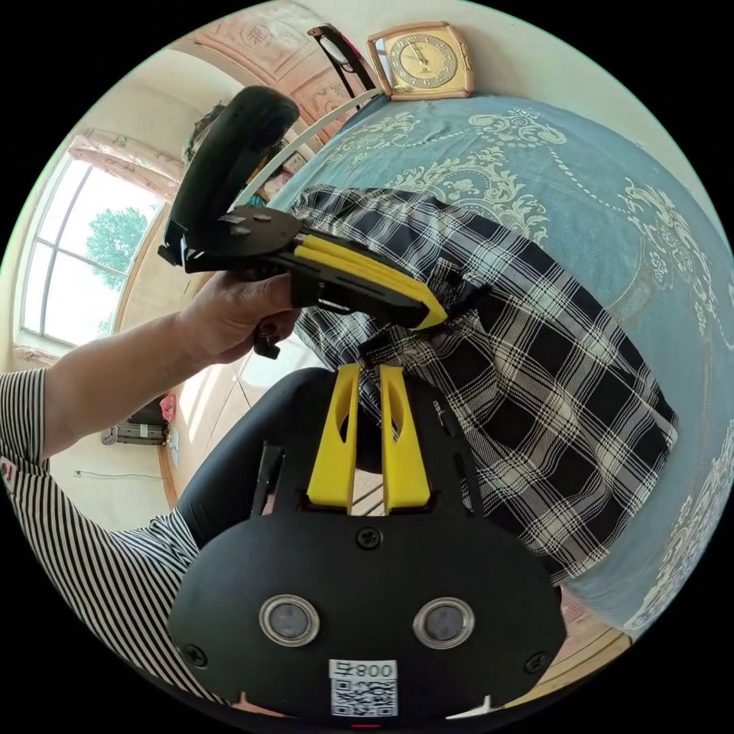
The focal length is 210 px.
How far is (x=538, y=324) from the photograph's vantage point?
0.164 metres

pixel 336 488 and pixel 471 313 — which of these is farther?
pixel 471 313

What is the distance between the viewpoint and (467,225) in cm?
21.3

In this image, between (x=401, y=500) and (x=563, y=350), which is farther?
(x=563, y=350)

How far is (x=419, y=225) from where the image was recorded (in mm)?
244

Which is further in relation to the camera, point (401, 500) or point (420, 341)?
point (420, 341)

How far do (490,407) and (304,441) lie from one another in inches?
6.26

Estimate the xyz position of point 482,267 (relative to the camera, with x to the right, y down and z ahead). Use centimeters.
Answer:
(12.3, -11.5, 20.1)

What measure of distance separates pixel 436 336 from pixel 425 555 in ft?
0.616

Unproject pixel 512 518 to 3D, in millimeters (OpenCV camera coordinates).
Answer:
(125, 128, 138)

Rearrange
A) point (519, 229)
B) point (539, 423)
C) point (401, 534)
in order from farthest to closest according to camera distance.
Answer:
point (519, 229), point (539, 423), point (401, 534)

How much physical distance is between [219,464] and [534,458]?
0.359 metres

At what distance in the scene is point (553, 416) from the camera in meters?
0.139

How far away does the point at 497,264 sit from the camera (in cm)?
19.2

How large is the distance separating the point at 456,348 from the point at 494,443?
9.3 cm

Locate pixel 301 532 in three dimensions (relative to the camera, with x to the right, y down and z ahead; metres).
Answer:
(-0.018, 0.041, 0.044)

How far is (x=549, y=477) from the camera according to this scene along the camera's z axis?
0.421 ft

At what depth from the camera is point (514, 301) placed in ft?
0.586

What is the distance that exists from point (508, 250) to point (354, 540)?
27.6 centimetres

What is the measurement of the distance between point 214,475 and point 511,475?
1.126 ft

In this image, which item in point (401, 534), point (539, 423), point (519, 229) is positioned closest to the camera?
point (401, 534)

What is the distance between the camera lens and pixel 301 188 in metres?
0.448

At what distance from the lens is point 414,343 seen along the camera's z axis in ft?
0.678
